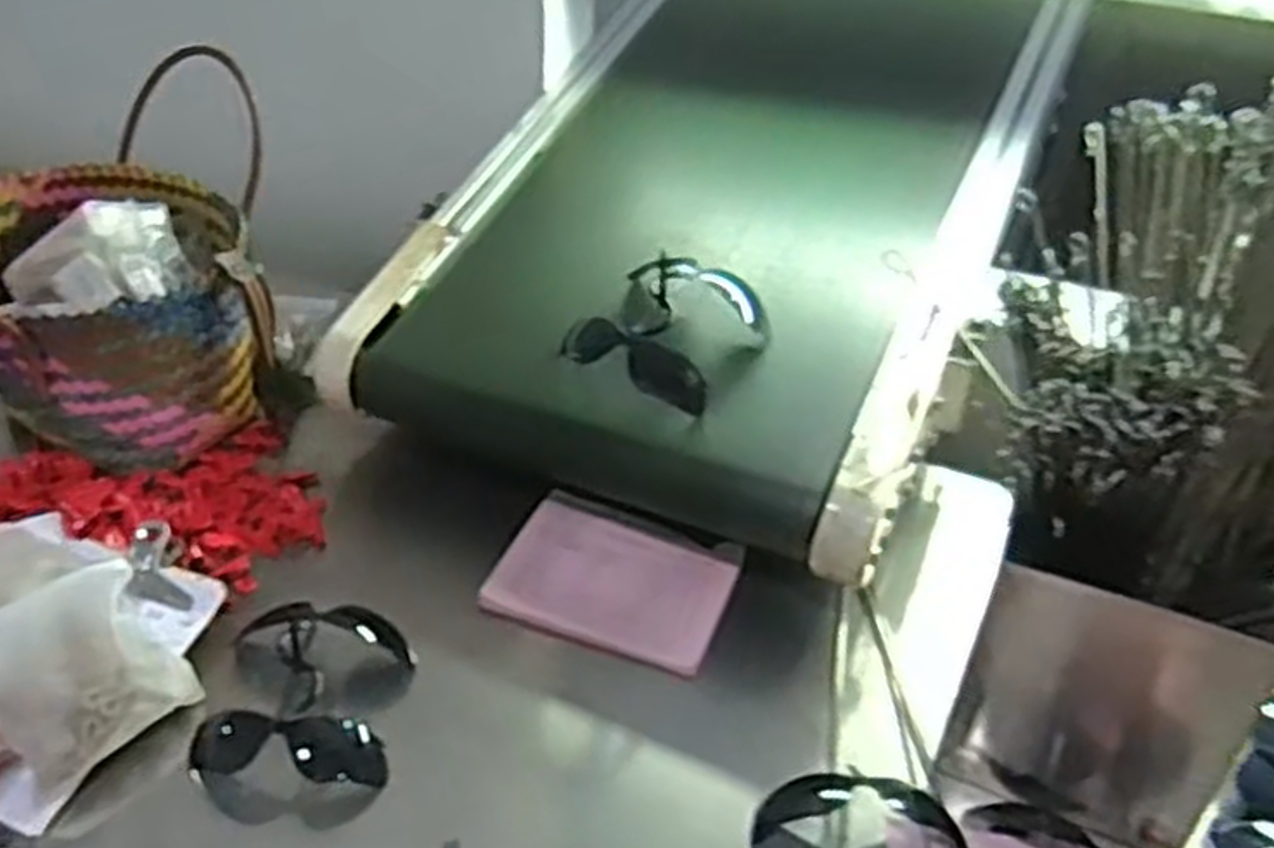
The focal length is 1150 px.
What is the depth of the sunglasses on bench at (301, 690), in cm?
81.8
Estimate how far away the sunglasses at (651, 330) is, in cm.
93.6
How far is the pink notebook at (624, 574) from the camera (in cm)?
90.8
